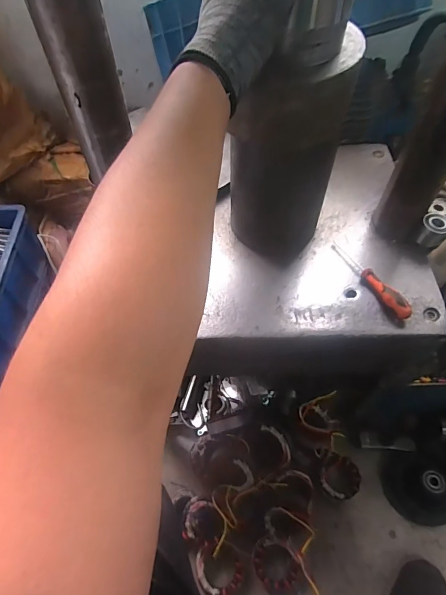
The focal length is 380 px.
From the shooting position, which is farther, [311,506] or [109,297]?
[311,506]

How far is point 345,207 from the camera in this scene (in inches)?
24.55

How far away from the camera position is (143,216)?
20.5cm

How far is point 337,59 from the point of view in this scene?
379 millimetres

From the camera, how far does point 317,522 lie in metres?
0.759

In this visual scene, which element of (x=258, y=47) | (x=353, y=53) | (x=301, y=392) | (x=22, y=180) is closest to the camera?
(x=258, y=47)

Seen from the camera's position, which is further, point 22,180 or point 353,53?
point 22,180

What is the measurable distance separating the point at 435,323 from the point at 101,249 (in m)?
0.469

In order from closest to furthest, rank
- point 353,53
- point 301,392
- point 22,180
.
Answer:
point 353,53
point 301,392
point 22,180

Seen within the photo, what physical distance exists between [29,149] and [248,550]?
40.99 inches

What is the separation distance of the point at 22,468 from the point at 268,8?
0.333 meters

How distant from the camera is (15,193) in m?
1.011

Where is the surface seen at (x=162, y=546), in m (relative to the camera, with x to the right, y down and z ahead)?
(-0.066, 0.271, 0.406)

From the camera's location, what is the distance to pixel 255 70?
313 millimetres

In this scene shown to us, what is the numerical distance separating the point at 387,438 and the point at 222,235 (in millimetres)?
607

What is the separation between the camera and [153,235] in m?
0.200

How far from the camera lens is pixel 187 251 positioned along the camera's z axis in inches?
8.62

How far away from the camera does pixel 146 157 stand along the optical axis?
0.234m

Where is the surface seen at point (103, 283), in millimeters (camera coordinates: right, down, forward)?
(-56, -6, 177)

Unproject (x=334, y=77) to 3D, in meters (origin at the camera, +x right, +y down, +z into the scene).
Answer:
(0.101, -0.200, 0.362)

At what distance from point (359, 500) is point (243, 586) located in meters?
0.281

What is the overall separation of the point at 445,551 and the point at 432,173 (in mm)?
722

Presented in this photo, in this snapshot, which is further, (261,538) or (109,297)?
(261,538)
